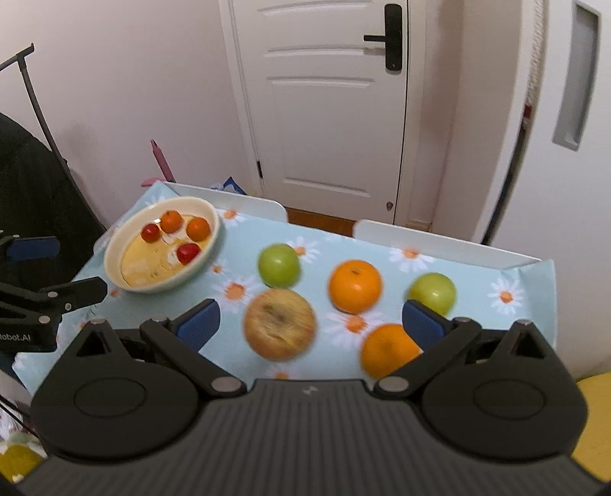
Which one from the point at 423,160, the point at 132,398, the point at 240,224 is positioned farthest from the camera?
the point at 423,160

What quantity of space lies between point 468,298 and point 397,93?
95.4 centimetres

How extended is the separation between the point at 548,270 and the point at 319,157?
3.959 ft

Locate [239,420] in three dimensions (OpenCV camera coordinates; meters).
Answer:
(-0.013, 0.035, 0.045)

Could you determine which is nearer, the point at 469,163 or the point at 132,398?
the point at 132,398

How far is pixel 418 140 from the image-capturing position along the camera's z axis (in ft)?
3.58

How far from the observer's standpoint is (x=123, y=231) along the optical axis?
1.356ft

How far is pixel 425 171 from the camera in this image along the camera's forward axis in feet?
3.86

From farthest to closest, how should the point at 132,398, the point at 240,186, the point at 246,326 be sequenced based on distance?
the point at 240,186 > the point at 246,326 > the point at 132,398

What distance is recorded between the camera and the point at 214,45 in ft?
3.35

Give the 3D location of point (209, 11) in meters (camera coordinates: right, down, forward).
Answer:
(-0.439, -0.987, 0.909)

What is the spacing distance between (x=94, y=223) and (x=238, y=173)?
968 mm

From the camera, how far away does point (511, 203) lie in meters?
0.33

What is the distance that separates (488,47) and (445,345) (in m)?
0.53

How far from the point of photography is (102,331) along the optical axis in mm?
69

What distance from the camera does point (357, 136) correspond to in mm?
1200

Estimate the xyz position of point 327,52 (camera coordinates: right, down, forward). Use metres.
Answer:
(0.077, -0.742, 0.982)

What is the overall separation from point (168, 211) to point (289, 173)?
1.12m

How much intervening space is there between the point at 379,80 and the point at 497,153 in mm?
843

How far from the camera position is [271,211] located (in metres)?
0.43

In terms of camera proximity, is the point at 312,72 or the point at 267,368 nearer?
the point at 267,368

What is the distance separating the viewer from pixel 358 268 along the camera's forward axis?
11.81 inches

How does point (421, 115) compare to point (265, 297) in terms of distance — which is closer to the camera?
point (265, 297)
